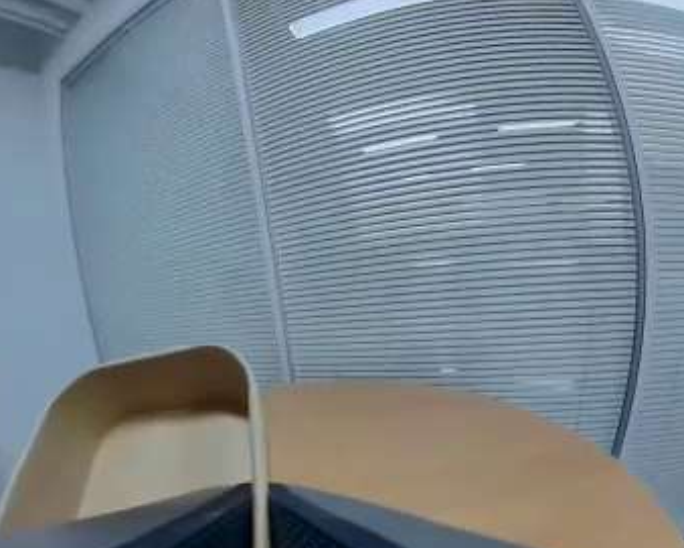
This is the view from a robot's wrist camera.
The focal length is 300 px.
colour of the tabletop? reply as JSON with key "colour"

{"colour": "light brown"}

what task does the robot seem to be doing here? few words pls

Handling an open container

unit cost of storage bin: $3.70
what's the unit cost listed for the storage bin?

$3.70

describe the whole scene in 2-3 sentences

An indoor room, likely an office, with tall glass panels covered by horizontal blinds and ceiling lights reflecting in the glass. A wooden table with a curved edge is in front of them. A beige open container is at the lower left, by the dark gripper at the bottom edge.

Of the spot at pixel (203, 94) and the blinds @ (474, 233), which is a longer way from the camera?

The spot at pixel (203, 94).

